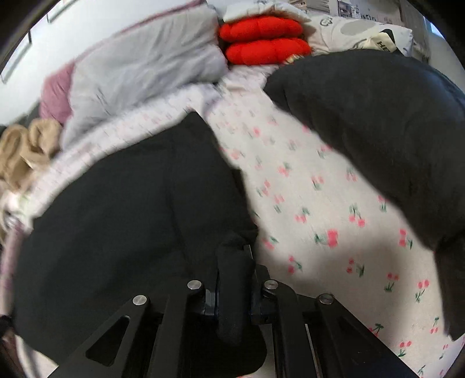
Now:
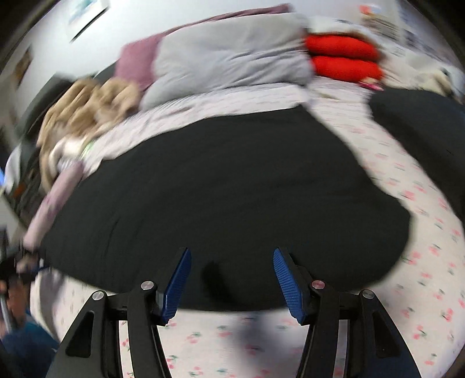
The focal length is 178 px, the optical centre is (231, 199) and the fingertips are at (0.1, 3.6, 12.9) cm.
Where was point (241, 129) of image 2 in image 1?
[124, 169]
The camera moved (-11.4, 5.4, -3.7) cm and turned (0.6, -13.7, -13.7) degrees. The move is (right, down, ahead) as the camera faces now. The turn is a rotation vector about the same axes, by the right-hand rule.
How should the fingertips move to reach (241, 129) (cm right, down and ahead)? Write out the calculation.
Match in image 1: (124, 169)
Lens distortion: too large to triangulate
Estimated depth ≈ 32.2 cm
Right of the camera ≈ 1.9 cm
Down from the camera ≈ -13.4 cm
Offset = (right, down, depth) − fingertips = (1.9, -13.4, 32.2) − (0.1, 3.6, 12.9) = (1.8, -17.0, 19.3) cm
Between the fingers? no
